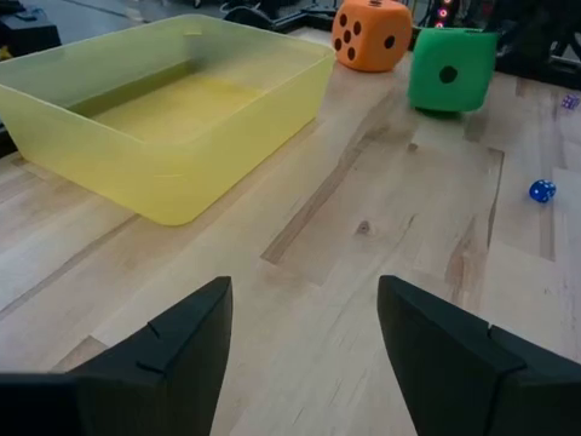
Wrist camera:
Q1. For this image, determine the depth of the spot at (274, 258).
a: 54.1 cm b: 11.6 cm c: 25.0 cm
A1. c

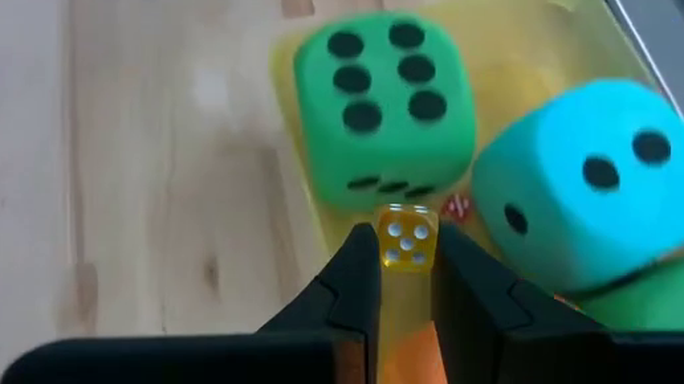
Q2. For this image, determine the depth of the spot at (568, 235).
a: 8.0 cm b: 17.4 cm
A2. b

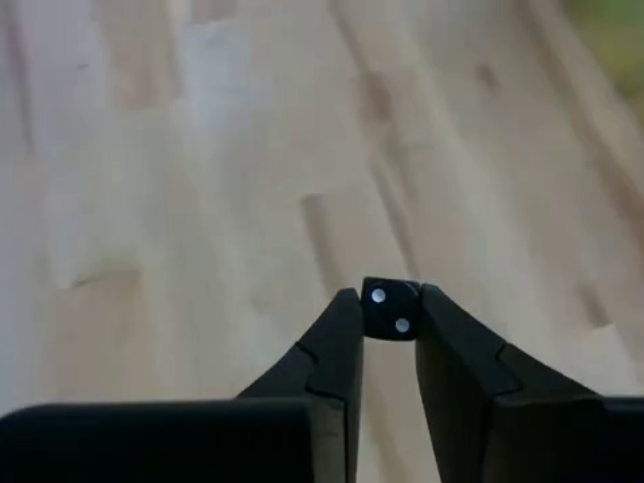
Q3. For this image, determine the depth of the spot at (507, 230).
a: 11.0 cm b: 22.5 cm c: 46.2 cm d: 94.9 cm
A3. b

